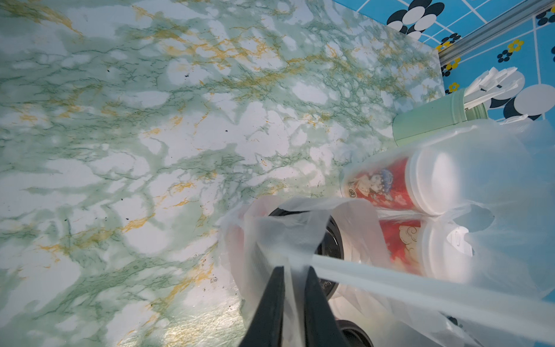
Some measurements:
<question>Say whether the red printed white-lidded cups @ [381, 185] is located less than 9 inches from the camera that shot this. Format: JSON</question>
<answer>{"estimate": false}</answer>
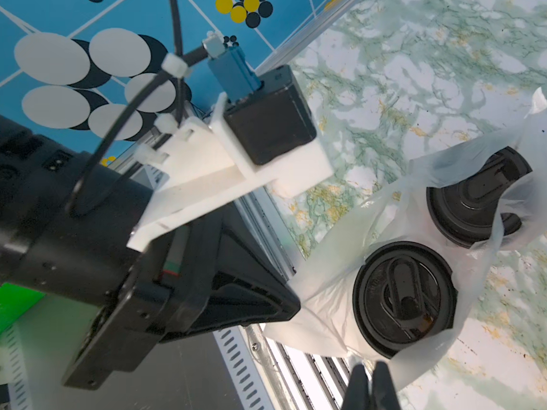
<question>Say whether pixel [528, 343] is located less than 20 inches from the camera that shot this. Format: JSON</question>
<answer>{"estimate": true}</answer>
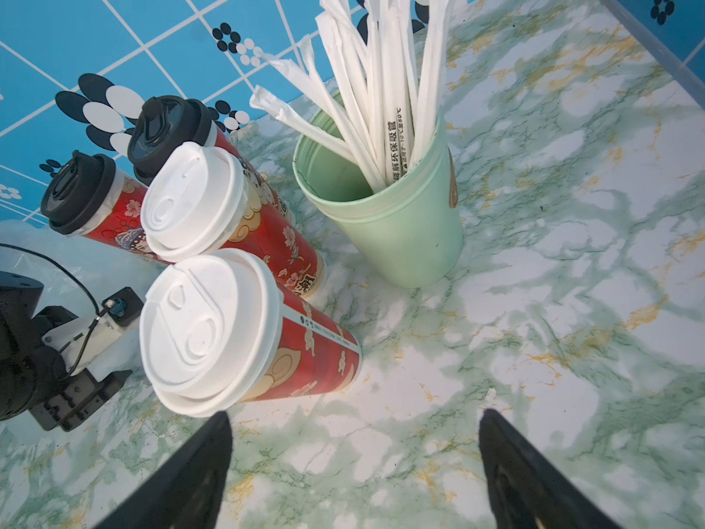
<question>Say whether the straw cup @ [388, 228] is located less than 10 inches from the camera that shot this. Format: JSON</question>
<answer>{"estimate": true}</answer>
